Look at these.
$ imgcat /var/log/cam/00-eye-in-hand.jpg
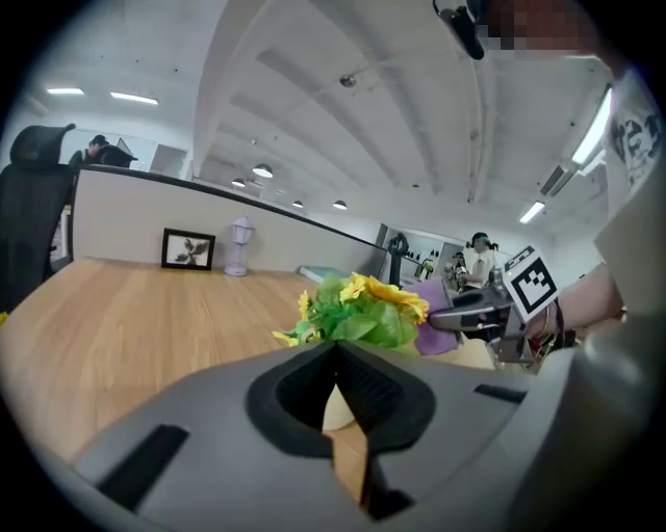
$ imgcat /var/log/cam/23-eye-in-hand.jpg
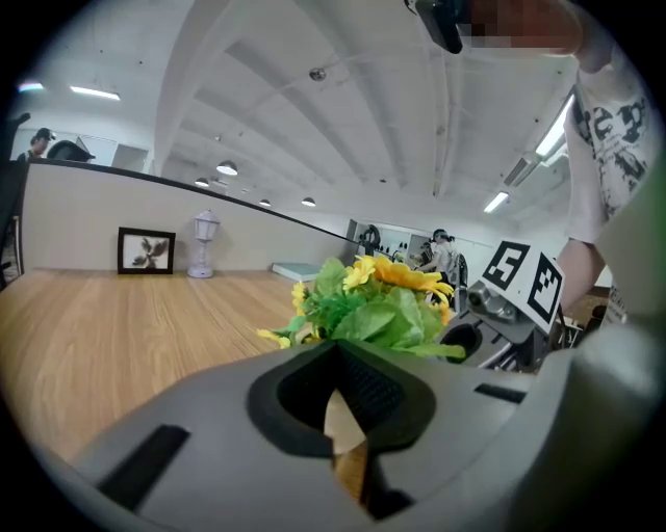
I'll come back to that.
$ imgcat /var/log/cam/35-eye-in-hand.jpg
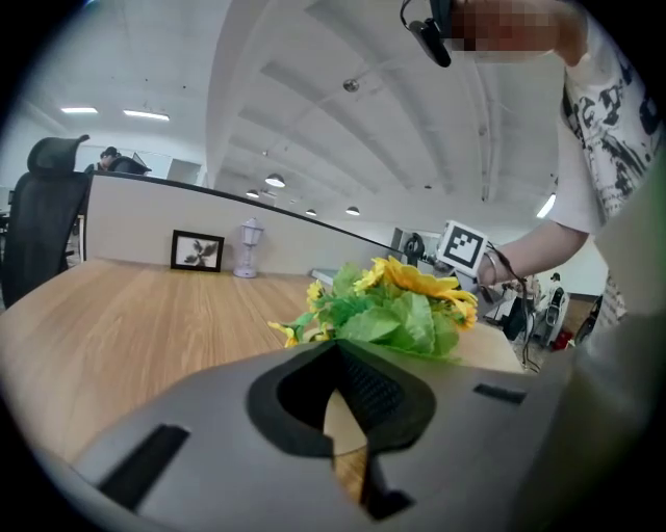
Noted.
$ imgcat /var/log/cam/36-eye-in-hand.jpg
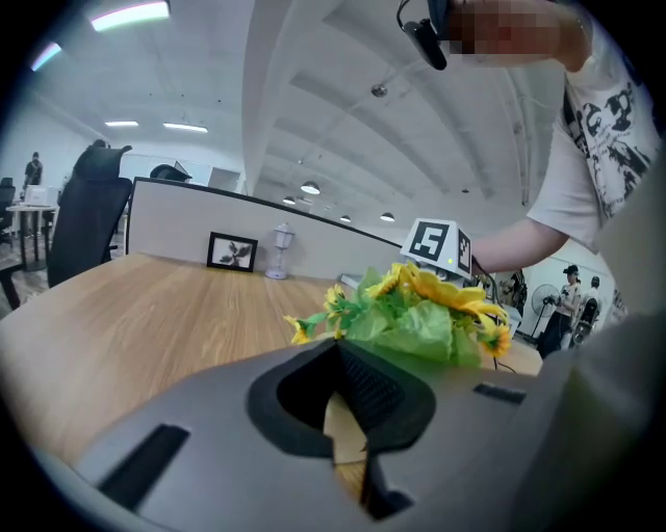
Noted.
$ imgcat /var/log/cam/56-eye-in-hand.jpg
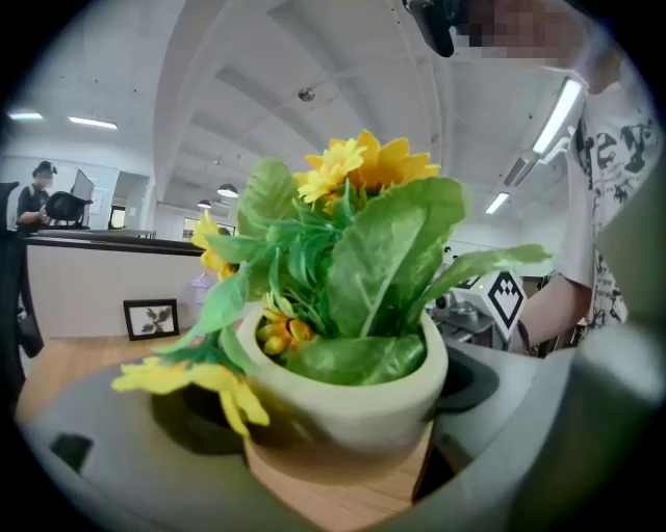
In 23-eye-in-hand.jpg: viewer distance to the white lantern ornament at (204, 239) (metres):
0.4
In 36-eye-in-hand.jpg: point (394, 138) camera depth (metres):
2.7
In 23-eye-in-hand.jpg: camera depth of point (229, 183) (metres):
4.8
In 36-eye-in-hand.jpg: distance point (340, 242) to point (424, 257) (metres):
0.5
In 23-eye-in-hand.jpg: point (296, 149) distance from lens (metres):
3.7
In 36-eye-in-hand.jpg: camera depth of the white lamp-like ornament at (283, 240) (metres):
0.5
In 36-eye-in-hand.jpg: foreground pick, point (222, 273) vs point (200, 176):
point (222, 273)
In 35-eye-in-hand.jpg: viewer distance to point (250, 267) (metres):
0.5
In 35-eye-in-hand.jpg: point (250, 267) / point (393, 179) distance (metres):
5.1
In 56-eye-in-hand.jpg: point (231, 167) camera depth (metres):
3.6
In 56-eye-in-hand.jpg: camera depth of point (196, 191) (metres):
4.0
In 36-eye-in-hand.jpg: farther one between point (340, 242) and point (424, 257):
point (340, 242)
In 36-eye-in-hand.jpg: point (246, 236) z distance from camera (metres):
0.5
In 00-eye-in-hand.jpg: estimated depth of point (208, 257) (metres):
0.4
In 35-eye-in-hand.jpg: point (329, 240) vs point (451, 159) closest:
point (329, 240)
